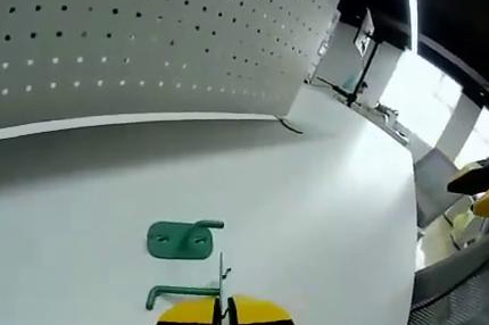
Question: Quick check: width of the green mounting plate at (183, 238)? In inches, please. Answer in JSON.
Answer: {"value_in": 1.0}

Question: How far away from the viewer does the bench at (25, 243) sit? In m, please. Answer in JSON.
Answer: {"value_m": 0.111}

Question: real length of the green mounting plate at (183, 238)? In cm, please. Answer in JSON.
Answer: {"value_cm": 4.4}

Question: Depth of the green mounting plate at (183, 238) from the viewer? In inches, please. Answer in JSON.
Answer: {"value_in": 6.0}

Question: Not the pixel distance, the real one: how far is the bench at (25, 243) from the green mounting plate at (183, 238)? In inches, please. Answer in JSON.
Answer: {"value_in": 4.2}

